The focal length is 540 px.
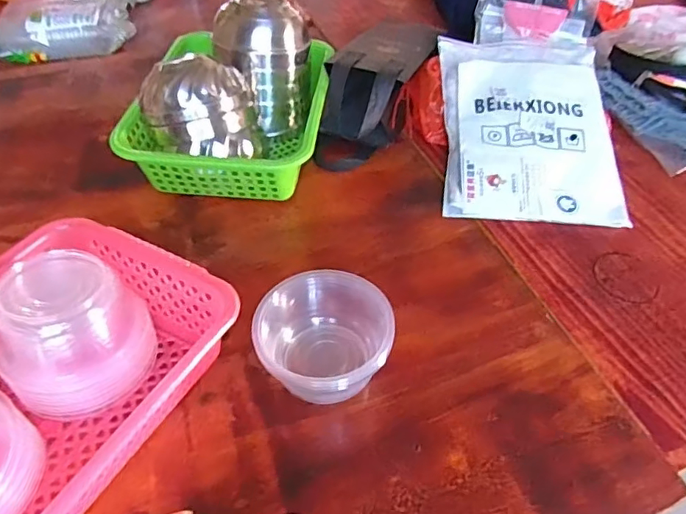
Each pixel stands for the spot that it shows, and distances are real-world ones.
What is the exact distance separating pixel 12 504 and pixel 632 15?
3.839 feet

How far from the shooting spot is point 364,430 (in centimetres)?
45.5

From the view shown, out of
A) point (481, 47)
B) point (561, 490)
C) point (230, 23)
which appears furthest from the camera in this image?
point (481, 47)

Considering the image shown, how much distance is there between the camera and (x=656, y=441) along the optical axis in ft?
1.461

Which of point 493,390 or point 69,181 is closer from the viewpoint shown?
point 493,390

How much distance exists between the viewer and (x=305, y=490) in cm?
42.3

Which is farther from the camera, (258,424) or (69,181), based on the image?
(69,181)

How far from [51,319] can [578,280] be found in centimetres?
50.2

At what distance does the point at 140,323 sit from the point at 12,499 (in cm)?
15.5

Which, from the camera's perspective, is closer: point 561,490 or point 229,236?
point 561,490

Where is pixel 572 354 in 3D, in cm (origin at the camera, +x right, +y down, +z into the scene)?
(22.5, 9.6, 50.6)

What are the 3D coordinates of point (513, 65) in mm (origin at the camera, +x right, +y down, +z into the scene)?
(241, -270, 742)

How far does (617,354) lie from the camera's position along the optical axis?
1.663ft

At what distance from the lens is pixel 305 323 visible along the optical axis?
0.497 metres

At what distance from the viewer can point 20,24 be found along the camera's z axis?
909 mm

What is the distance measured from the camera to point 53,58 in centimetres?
89.8

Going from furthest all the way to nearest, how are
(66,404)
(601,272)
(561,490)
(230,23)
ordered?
1. (230,23)
2. (601,272)
3. (66,404)
4. (561,490)

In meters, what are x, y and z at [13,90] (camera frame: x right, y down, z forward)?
(-0.481, -0.245, 0.839)

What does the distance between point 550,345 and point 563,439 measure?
9.9cm

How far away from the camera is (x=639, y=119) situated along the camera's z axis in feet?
2.459

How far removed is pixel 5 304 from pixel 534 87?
650 mm

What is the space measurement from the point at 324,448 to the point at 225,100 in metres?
0.399

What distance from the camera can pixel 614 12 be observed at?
98.0 cm
